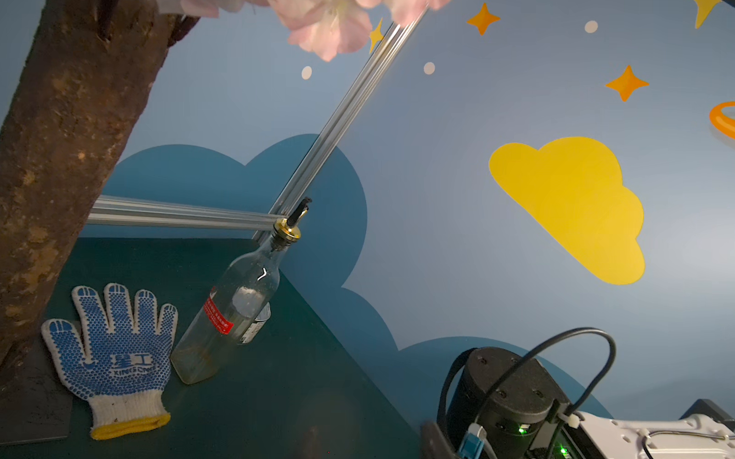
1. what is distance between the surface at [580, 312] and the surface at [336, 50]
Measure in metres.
roughly 0.655 m
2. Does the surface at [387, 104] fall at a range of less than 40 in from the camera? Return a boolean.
true
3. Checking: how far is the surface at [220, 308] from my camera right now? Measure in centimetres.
roughly 38.0 cm
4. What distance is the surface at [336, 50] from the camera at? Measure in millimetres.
roughly 133 mm
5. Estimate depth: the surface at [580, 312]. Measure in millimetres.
roughly 583 mm
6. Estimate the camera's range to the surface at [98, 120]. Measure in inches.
roughly 7.6 in
